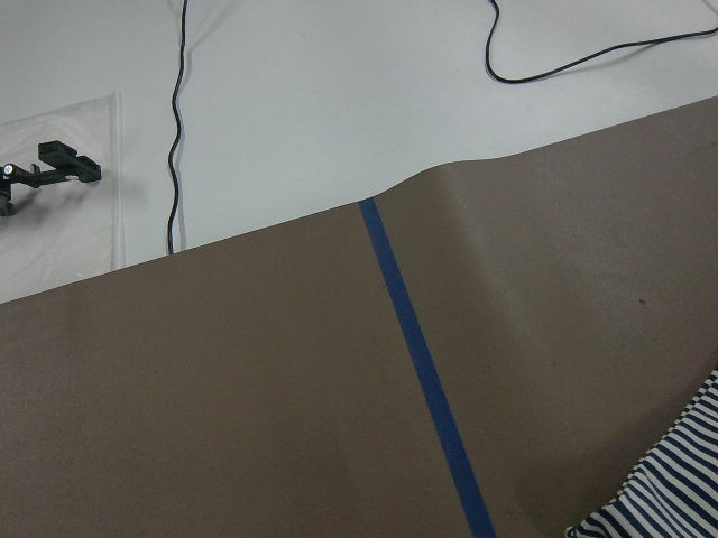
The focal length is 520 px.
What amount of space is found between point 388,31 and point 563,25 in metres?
0.183

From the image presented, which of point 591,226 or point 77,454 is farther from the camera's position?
point 591,226

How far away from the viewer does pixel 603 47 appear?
0.523 m

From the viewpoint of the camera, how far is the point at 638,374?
0.851 feet

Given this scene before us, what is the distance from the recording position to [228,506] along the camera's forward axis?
0.832ft

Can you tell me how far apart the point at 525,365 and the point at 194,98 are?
1.475ft

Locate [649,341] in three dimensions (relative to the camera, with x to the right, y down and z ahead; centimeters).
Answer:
(14.8, 3.6, 26.7)

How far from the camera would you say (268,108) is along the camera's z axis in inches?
20.95

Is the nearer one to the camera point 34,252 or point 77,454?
point 77,454

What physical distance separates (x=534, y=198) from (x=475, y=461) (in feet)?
0.521

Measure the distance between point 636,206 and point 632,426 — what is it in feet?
0.426

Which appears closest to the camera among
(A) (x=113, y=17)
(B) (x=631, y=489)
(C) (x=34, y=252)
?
(B) (x=631, y=489)

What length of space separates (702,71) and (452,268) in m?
0.384

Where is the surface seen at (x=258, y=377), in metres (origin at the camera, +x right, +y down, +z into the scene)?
(-0.055, 0.057, 0.284)

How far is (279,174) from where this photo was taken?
488mm

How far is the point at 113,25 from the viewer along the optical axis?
2.068ft

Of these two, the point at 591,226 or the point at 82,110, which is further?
the point at 82,110

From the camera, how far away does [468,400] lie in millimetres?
263

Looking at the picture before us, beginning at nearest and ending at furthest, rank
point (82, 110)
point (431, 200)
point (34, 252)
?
point (431, 200)
point (34, 252)
point (82, 110)

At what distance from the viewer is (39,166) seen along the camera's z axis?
0.528 meters

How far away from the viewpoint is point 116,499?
0.262 m

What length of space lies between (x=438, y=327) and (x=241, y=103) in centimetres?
36.7

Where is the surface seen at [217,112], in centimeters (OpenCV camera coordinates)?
(-14.7, -16.4, 53.8)
